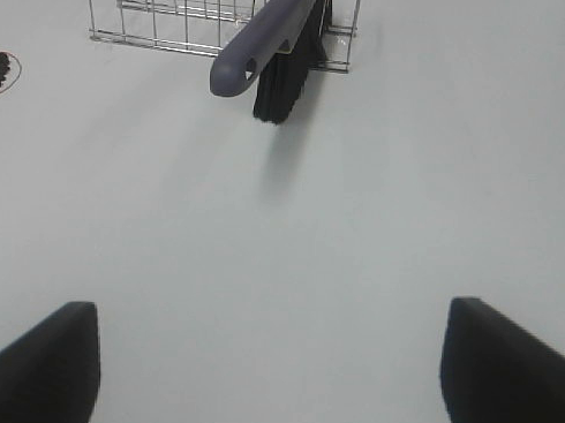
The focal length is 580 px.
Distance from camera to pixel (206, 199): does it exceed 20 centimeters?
yes
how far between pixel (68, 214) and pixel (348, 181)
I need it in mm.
242
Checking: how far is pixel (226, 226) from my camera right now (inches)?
18.7
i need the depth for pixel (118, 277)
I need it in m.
0.433
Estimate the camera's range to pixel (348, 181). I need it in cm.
52.0
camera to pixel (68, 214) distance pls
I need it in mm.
470
